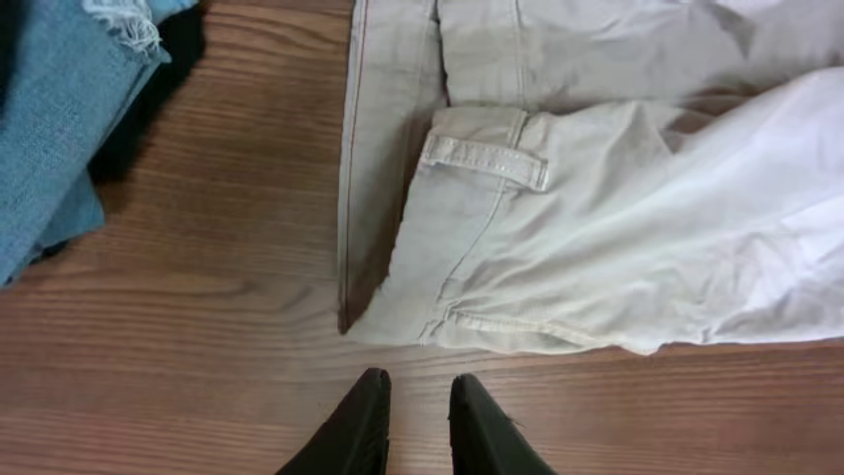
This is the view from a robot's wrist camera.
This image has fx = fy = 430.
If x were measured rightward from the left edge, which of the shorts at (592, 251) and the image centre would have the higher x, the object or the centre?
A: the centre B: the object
B: the object
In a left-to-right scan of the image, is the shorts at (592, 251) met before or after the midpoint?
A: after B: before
A: after
